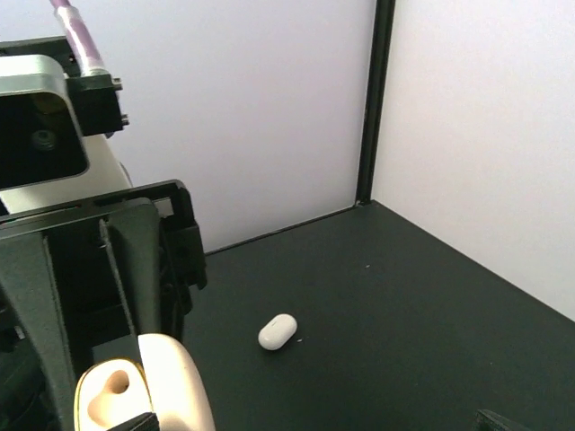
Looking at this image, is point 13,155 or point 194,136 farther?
point 194,136

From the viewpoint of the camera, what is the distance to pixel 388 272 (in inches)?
28.51

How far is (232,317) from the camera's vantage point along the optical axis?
0.627 metres

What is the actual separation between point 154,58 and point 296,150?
0.340 metres

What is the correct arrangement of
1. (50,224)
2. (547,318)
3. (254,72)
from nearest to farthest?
(50,224), (547,318), (254,72)

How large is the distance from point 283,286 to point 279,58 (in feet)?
1.411

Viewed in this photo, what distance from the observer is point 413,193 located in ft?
2.858

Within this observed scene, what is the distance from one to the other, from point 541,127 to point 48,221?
679 millimetres

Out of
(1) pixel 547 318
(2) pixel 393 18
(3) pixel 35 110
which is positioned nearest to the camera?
(3) pixel 35 110

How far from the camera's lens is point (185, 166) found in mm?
741

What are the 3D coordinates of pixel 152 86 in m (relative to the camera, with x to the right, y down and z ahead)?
(-0.224, -0.214, 0.656)

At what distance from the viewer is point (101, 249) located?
173 millimetres

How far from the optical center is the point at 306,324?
24.12 inches

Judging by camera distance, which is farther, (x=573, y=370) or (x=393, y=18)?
(x=393, y=18)

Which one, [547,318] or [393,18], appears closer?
[547,318]

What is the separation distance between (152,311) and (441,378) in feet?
1.622

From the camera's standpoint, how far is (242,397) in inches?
19.83

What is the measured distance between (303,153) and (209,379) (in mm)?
514

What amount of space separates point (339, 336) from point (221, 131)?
43.1 centimetres

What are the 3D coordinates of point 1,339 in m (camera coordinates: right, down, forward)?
(-0.130, 0.057, 0.182)

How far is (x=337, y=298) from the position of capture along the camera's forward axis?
665mm

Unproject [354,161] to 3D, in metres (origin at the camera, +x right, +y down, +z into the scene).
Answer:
(0.167, -0.134, 0.957)

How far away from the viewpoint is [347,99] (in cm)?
86.7
